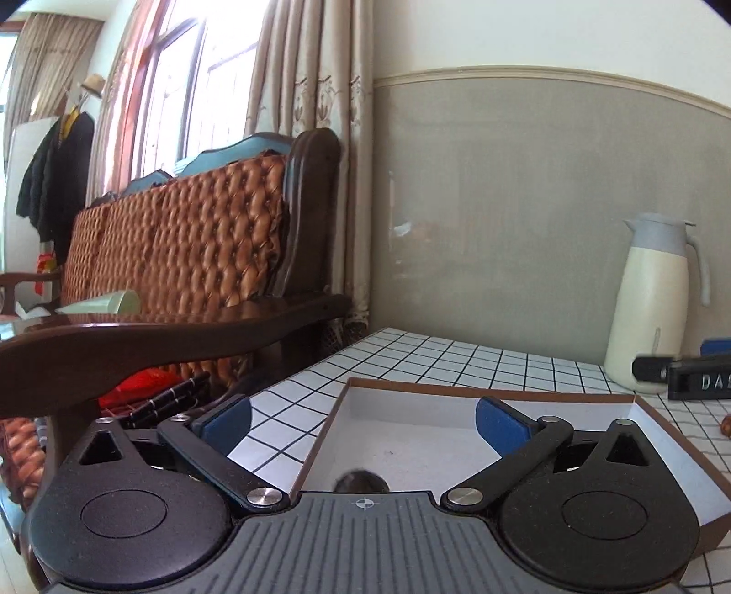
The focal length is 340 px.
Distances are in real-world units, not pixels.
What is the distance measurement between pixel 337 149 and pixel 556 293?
1.692 ft

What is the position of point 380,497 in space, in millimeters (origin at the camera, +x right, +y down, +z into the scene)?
(3, 36, 61)

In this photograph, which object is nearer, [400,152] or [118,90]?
[400,152]

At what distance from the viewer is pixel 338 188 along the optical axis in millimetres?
668

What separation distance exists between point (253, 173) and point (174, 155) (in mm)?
910

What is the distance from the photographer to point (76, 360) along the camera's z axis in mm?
224

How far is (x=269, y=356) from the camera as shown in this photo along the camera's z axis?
1.861 feet

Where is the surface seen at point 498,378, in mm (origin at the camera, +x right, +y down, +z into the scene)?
(193, 89, 464)

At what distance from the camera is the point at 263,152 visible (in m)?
0.645

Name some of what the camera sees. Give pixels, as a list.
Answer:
- box [677,439]

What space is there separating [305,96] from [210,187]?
0.298m

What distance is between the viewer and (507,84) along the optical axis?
0.522m

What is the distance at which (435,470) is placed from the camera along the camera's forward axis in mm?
262

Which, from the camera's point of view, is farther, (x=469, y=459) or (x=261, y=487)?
(x=469, y=459)

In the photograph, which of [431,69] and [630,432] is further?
[431,69]

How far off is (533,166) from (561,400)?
1.473 ft

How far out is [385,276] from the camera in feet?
2.375

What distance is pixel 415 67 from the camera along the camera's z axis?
612 millimetres
